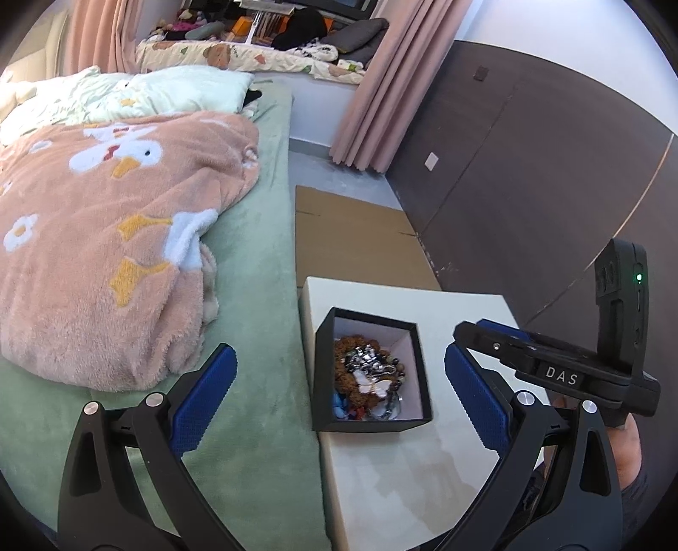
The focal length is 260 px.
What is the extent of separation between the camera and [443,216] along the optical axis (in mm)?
1252

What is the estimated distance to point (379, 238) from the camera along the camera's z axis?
1.315m

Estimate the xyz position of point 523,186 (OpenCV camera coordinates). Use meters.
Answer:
(0.725, -0.345, 0.797)

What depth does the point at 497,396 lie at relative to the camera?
0.217 feet

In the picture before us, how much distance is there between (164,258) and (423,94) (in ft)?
5.716

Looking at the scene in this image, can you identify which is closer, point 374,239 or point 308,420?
point 308,420

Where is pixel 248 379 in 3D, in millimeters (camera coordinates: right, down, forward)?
(-94, 108, 246)

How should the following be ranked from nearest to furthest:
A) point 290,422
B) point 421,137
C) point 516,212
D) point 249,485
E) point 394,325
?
point 249,485 < point 290,422 < point 394,325 < point 516,212 < point 421,137

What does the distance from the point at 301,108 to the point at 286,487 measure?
5.891 feet

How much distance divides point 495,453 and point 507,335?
0.884ft

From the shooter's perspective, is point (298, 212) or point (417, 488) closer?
point (417, 488)

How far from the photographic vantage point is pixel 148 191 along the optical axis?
25.4 centimetres

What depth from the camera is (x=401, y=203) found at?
5.361 feet

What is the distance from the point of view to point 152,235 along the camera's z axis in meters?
0.218

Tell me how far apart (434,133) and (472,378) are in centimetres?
162.5

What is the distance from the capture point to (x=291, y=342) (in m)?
0.298

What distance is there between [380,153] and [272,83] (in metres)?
0.865

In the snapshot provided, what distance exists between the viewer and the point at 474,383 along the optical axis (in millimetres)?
78

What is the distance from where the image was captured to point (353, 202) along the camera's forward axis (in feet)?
4.782

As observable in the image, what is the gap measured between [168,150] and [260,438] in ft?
1.332

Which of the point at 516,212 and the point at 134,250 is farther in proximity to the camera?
the point at 516,212

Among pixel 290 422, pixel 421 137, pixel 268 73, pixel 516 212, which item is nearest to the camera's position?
pixel 290 422

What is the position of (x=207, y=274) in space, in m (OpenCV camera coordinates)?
(-0.150, -0.001, 0.271)
